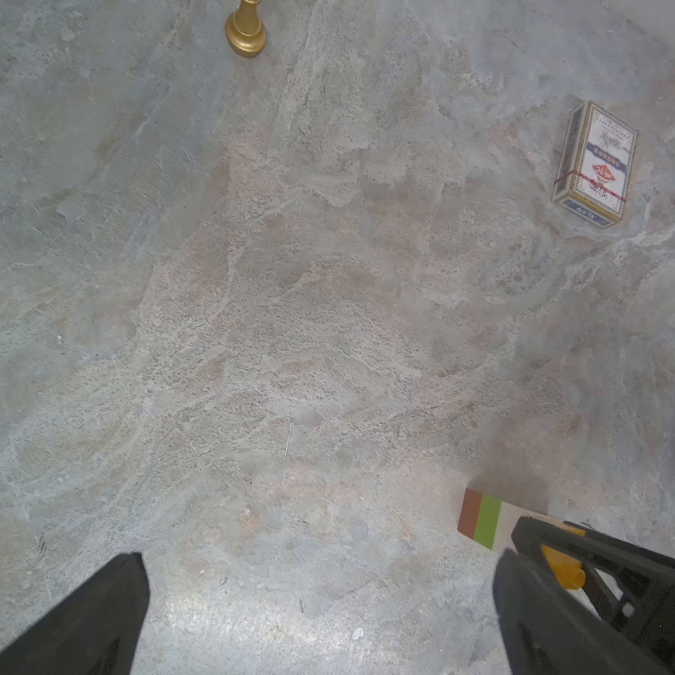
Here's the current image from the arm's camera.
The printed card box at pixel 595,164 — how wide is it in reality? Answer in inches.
2.5 in.

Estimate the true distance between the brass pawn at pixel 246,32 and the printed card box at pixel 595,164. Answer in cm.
29.5 cm.

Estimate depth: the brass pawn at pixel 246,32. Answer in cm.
25.9 cm.

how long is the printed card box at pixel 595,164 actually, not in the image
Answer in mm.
91 mm.

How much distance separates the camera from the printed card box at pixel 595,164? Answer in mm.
318 mm.

